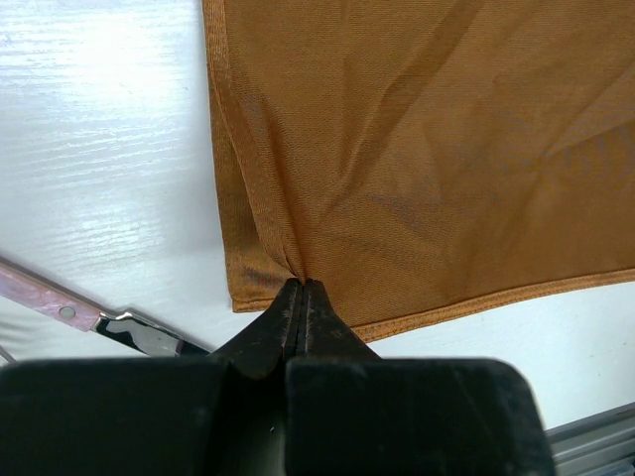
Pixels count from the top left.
the surface at (458, 81) depth (from camera) - 187 mm.
the surface at (463, 24) depth (from camera) - 177 mm.
the surface at (388, 272) depth (from camera) - 214 mm.
the surface at (424, 186) depth (from camera) - 203 mm.
the surface at (304, 178) depth (from camera) - 182 mm.
the surface at (6, 182) depth (from camera) - 152 mm.
sensor-to-surface at (353, 82) distance - 173 mm.
